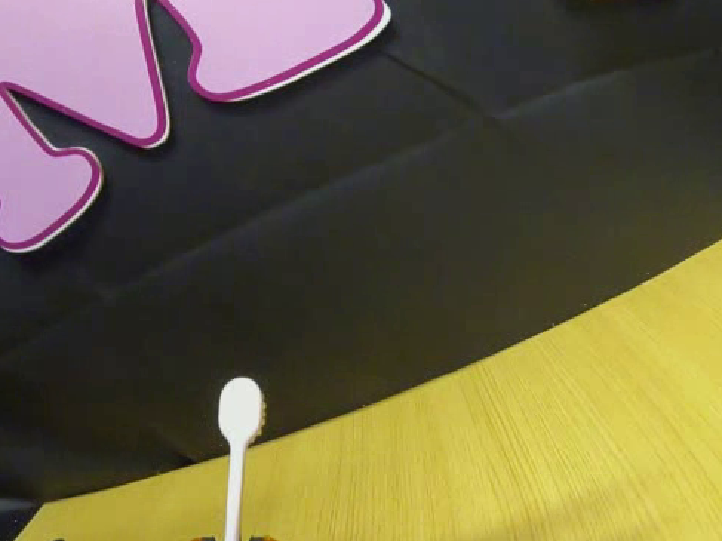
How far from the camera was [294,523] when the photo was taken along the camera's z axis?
33.5cm

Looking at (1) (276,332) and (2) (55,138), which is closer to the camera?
(2) (55,138)

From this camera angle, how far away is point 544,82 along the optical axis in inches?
13.22

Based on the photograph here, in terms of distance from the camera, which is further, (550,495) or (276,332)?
(276,332)

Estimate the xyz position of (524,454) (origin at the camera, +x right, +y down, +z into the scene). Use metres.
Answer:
(0.127, 0.140, 0.310)

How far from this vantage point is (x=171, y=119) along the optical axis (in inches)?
11.91

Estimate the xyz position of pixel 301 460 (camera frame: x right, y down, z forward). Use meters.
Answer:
(-0.049, 0.204, 0.421)

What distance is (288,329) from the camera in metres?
0.39

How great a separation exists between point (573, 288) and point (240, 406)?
35.6 cm

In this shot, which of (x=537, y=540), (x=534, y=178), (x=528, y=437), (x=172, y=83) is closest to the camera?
(x=537, y=540)

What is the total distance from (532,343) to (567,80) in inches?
10.33

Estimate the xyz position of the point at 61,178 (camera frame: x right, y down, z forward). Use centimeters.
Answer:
(-21.3, -8.6, 29.8)

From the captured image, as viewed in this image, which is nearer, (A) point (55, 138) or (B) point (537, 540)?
(B) point (537, 540)

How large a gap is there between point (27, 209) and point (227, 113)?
0.18 metres

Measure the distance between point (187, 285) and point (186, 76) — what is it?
183 mm

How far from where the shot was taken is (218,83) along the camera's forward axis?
11.75 inches

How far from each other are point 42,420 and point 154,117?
0.38 metres

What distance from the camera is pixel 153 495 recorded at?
448 millimetres

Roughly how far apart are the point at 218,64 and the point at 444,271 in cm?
24.6

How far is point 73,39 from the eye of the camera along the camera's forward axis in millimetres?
261

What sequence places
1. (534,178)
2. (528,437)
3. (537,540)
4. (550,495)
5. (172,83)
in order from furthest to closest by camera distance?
(534,178)
(528,437)
(172,83)
(550,495)
(537,540)

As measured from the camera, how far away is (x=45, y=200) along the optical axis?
0.988 feet

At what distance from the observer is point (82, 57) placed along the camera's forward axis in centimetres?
26.8
